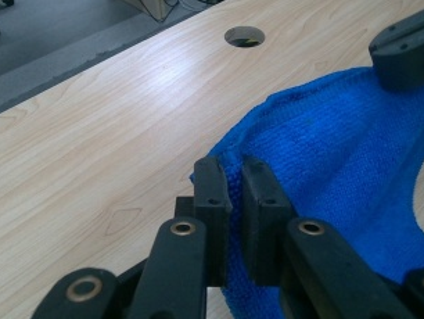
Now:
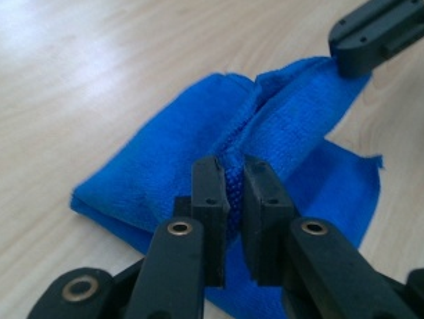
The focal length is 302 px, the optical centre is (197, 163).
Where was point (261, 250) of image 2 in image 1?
on the gripper
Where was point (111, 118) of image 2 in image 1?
hidden
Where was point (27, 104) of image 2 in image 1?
hidden
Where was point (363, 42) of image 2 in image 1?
moved
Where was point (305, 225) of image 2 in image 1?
on the gripper
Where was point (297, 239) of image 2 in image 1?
on the gripper
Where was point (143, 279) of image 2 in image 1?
on the gripper
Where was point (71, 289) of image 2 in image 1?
on the gripper
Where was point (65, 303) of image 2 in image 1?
on the gripper
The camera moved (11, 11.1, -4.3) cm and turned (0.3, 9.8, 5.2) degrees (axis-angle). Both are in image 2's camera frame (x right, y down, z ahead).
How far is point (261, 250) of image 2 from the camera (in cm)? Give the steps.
Same point in image 1: it moves with the camera, so can't triangulate
Depth ≈ 7.5 cm
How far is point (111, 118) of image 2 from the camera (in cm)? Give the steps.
Same point in image 1: hidden, so can't triangulate
Depth ≈ 23.7 cm
